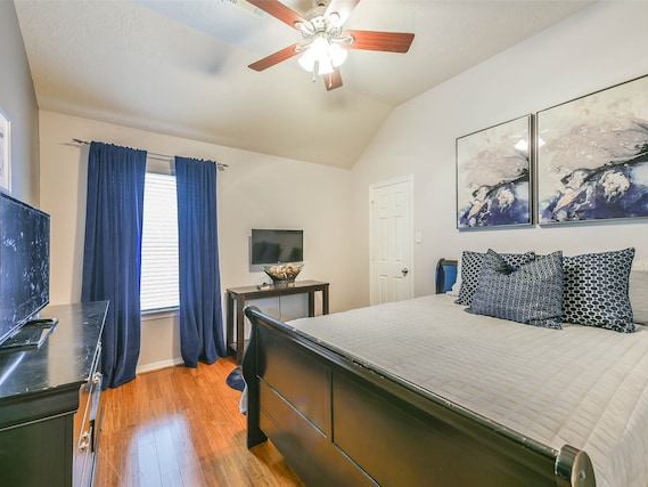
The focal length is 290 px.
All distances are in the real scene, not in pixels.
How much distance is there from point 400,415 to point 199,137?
130 inches

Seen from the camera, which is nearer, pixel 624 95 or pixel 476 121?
pixel 624 95

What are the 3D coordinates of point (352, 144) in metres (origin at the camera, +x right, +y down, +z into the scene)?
(0.39, -1.41, 4.17)

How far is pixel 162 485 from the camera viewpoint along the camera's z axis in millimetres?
1566

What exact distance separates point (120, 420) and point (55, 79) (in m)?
2.74

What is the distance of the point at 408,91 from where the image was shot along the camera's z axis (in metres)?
3.43

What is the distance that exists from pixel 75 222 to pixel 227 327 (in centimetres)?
181

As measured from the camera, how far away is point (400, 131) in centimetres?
376

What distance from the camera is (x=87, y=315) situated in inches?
69.9

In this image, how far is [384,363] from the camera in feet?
4.24

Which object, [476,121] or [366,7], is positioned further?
[476,121]

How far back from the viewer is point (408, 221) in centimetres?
366

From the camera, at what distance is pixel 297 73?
2963mm

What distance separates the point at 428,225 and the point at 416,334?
2.00m

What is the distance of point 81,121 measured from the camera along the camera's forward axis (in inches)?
104

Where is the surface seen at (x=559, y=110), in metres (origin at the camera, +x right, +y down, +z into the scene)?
(1.87, -1.06, 2.40)

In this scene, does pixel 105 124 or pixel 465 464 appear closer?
pixel 465 464

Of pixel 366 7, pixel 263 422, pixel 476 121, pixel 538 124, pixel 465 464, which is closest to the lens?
pixel 465 464

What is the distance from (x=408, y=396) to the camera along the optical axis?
0.89 metres

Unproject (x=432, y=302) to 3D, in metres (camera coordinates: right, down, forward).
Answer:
(0.92, 0.51, 2.55)

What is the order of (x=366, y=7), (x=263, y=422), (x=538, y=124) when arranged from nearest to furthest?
(x=263, y=422), (x=366, y=7), (x=538, y=124)

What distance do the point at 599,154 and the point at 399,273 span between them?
2.16 metres

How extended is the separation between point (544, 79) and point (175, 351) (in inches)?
170
